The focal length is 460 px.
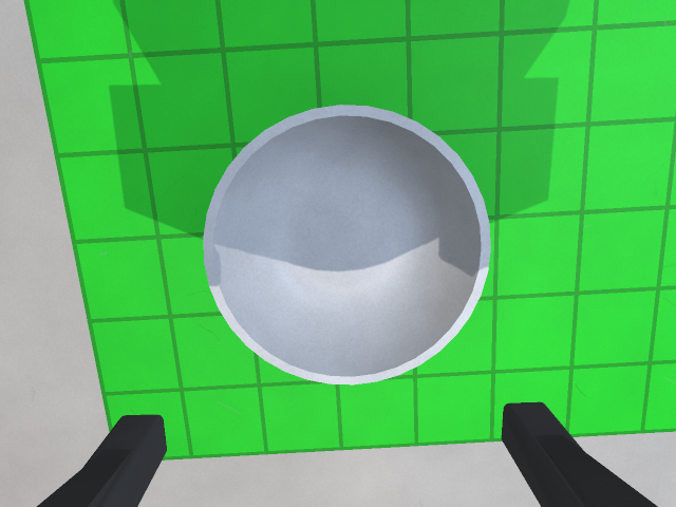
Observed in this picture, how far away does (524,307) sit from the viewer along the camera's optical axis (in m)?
0.178

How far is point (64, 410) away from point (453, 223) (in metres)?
0.170

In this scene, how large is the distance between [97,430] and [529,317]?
18.0 cm

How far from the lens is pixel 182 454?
19.2 cm

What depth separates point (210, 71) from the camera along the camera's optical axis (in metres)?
0.157

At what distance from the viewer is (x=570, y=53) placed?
156mm

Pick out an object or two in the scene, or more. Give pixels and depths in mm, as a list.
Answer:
- bowl [346,244]: 167 mm

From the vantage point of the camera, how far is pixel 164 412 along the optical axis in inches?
7.36

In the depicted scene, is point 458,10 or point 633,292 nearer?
point 458,10

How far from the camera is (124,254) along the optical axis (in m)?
0.171

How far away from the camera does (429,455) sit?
195 millimetres

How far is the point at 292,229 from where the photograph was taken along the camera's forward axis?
16.6 centimetres

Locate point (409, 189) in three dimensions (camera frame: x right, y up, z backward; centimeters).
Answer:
(2.4, 2.2, -15.9)

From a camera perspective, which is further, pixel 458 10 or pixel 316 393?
pixel 316 393

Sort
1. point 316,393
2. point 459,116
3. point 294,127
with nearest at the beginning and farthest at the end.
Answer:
1. point 294,127
2. point 459,116
3. point 316,393

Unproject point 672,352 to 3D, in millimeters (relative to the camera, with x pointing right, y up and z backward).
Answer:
(132, -39, -183)

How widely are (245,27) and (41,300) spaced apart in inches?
4.98

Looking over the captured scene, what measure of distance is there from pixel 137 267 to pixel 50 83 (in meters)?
0.069
